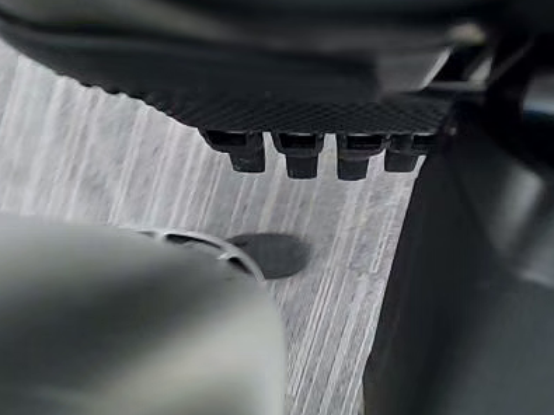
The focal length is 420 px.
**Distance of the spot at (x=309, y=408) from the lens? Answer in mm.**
Estimated at 578mm.

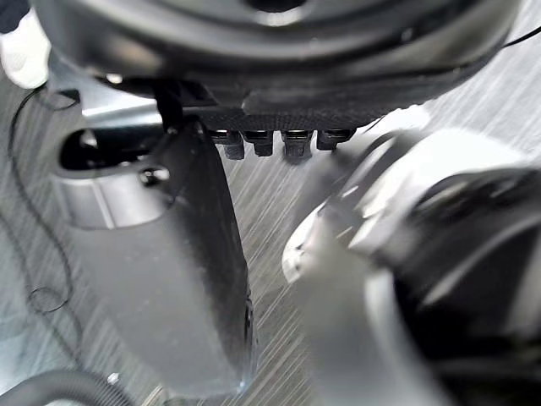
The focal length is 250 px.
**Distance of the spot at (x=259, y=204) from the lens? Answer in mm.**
Estimated at 599mm.

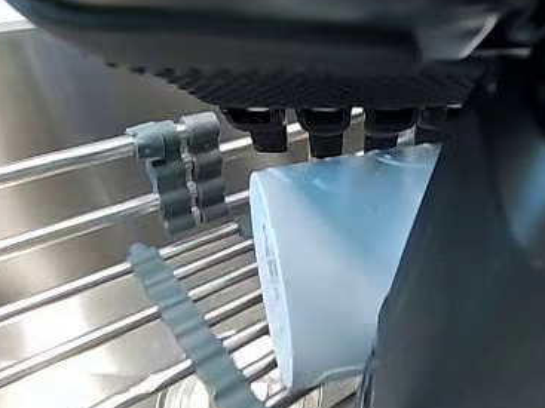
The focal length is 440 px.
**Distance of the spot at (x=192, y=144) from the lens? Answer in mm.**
Estimated at 212mm.

